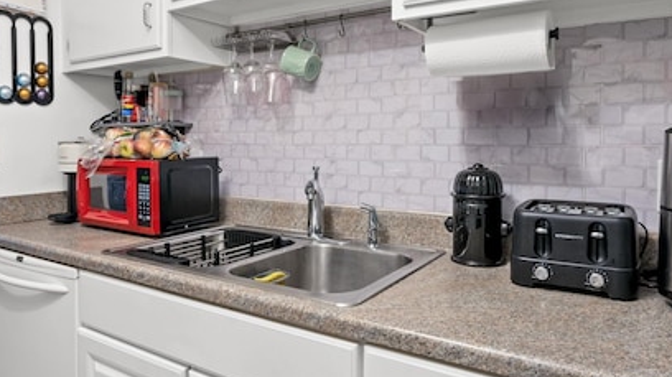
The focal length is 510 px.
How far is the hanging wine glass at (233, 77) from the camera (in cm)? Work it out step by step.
Endpoints: (235, 44), (233, 104)
Actual size ≈ 23.3 cm
Size in pixels = √((235 - 233)² + (104 - 44)²) = 60 px
Depth = focal length · actual size / size in pixels = 510 · 23.3 / 60 = 198.1 cm
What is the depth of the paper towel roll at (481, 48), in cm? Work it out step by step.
Endpoints: (423, 51), (554, 40)
Actual size ≈ 32.0 cm
Size in pixels = √((554 - 423)² + (51 - 40)²) = 131 px
Depth = focal length · actual size / size in pixels = 510 · 32.0 / 131 = 124.6 cm
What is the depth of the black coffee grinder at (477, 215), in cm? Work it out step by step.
Endpoints: (469, 166), (487, 267)
Actual size ≈ 26.4 cm
Size in pixels = √((487 - 469)² + (267 - 166)²) = 103 px
Depth = focal length · actual size / size in pixels = 510 · 26.4 / 103 = 130.7 cm
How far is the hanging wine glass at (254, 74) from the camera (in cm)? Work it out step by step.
Endpoints: (250, 41), (257, 100)
Actual size ≈ 22.0 cm
Size in pixels = √((257 - 250)² + (100 - 41)²) = 59 px
Depth = focal length · actual size / size in pixels = 510 · 22.0 / 59 = 190.2 cm
